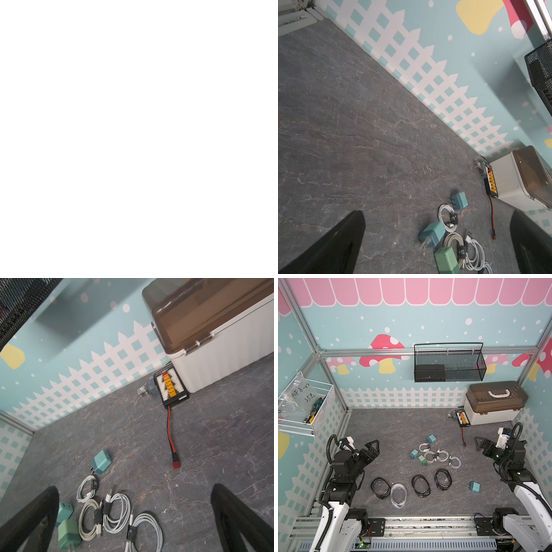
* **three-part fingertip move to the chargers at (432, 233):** Left 0.5 centimetres, then down 22.9 centimetres, then forward 13.3 centimetres
